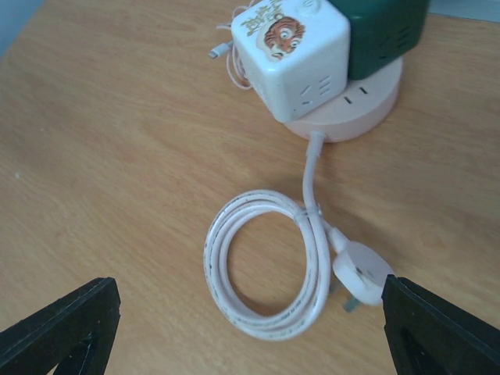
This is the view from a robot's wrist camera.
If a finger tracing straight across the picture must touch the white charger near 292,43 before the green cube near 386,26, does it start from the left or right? Left.
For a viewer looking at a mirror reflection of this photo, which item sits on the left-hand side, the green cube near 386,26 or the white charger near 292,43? The green cube.
